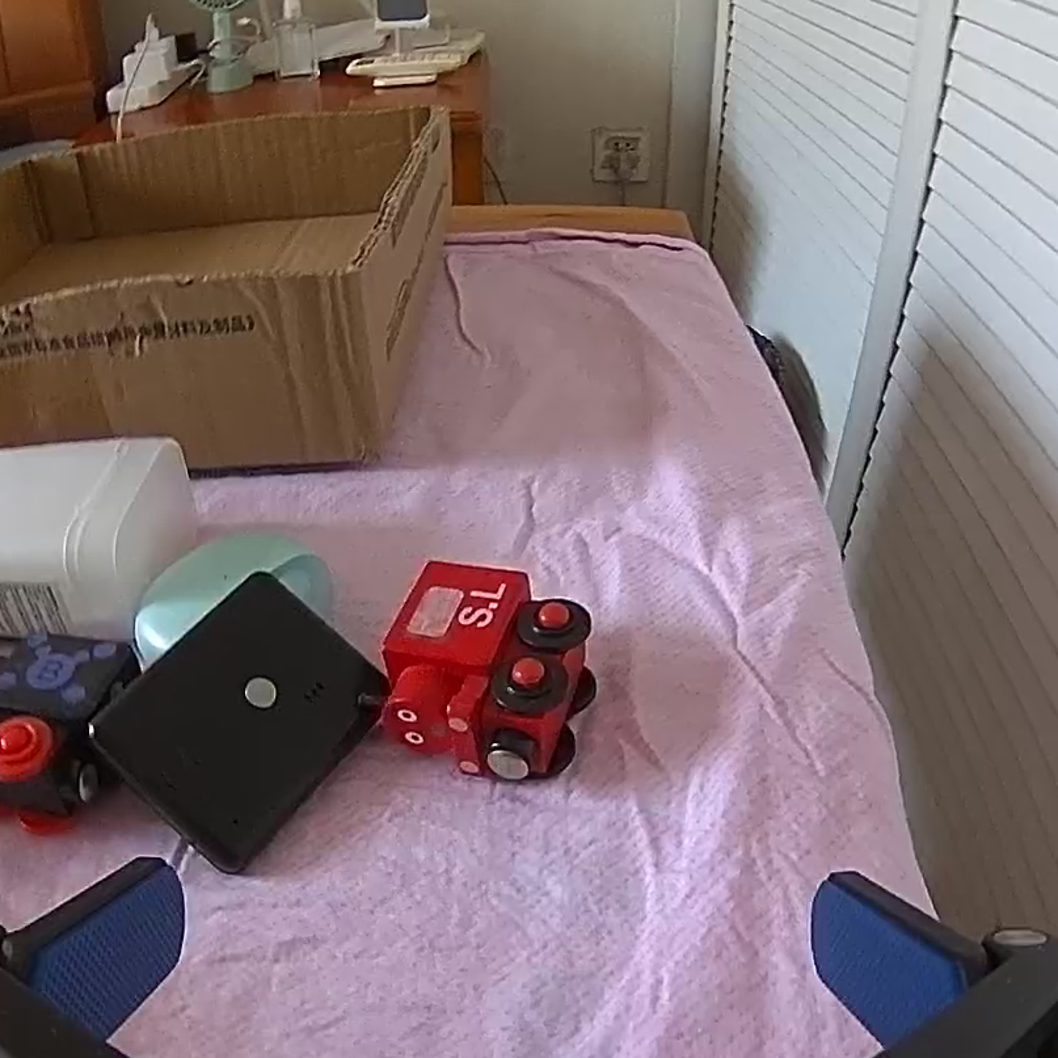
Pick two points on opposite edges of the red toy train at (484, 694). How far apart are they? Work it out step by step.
True span ≈ 5.5 cm
Opposite edges: (472, 774), (504, 569)
Apparent span = √((504 − 472)² + (774 − 569)²) = 207 px
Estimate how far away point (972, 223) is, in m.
0.51
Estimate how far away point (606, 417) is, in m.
0.36
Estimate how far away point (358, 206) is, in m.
0.49
